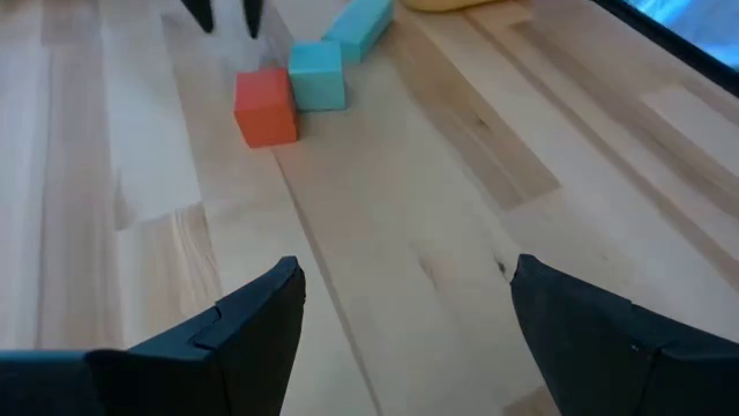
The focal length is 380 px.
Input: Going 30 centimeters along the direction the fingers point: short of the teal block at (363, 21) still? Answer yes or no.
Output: No.
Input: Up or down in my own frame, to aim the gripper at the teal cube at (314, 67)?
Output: up
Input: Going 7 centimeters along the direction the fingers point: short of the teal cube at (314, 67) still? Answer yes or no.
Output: Yes.
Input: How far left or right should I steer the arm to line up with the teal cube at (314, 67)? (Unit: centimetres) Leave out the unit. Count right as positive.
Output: -4.3
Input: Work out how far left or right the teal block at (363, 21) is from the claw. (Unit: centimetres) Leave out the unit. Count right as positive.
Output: -1.8
